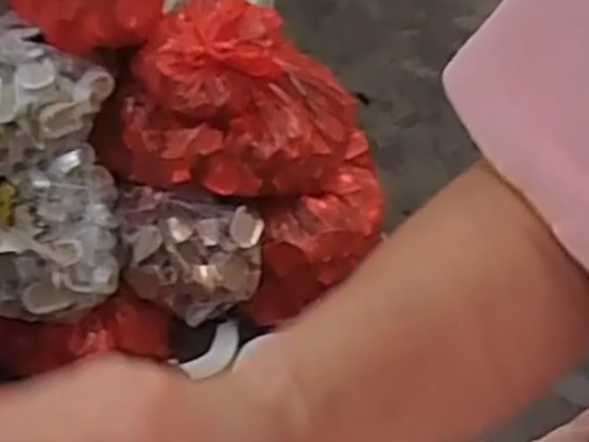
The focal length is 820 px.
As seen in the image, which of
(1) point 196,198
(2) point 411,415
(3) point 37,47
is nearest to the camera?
(2) point 411,415

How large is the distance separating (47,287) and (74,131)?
0.193 m

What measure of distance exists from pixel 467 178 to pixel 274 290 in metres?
0.853

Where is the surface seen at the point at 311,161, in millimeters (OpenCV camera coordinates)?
(24, -82, 1138)

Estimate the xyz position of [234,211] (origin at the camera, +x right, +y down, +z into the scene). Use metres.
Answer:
(-0.080, -0.012, 1.093)

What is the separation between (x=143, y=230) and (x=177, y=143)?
0.402 feet

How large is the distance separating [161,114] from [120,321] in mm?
287

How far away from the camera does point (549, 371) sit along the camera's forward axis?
28.8 cm

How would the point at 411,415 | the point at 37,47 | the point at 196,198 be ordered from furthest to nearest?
the point at 196,198, the point at 37,47, the point at 411,415

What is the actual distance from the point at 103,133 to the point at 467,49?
0.815 m

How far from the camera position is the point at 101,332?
1092 millimetres

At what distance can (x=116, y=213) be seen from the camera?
3.606ft

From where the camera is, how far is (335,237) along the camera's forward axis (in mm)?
1161

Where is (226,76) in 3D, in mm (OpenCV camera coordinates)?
(-84, -177, 1003)

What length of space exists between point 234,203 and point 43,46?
1.024 feet

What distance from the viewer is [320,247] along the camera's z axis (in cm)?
115.1

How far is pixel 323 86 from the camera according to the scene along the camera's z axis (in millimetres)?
1199

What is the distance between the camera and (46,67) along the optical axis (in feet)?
3.139

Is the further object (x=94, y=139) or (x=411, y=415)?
(x=94, y=139)

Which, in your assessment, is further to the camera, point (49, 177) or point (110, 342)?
point (110, 342)

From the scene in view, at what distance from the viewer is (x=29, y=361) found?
1102 mm

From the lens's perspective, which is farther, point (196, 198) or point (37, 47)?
point (196, 198)

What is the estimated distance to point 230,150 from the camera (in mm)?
1064
